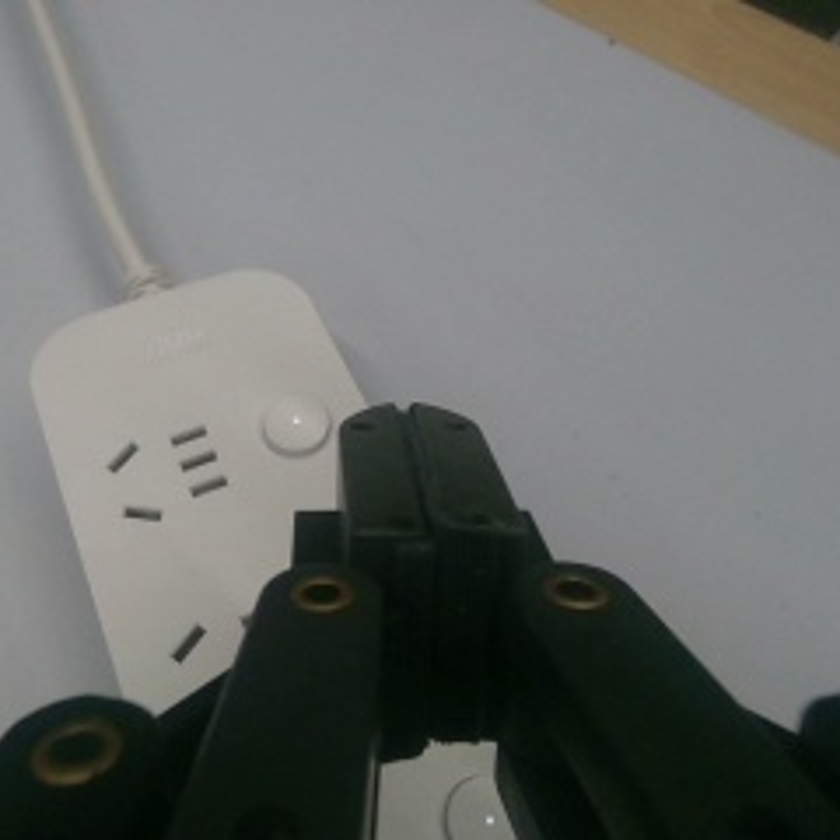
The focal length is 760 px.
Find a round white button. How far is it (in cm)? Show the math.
Location: (299, 421)
Endpoints: (297, 397), (297, 453)
Size in pixels = 453 − 397 = 56 px
Physical size ≈ 1.3 cm
Depth = focal length × physical size / size in pixels = 760 × 1.3 / 56 = 17.6 cm
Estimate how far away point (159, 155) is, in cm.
24.6
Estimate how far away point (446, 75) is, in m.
0.28
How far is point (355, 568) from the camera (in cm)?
7.5
